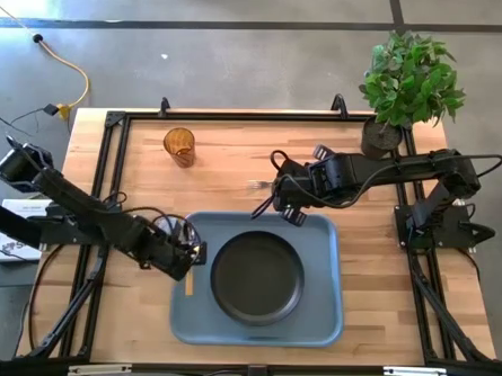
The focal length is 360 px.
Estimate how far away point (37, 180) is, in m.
0.655
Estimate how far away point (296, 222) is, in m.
0.774
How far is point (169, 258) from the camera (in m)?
0.714
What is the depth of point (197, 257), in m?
0.829
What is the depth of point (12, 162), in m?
0.677
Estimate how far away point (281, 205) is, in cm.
65.5
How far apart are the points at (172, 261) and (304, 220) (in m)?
0.289
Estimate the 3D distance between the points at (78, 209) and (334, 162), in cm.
48.1
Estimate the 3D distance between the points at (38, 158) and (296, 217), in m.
0.532
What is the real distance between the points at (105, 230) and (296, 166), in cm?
39.8
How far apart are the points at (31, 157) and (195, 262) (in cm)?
40.4
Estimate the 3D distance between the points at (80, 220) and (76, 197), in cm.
23.6
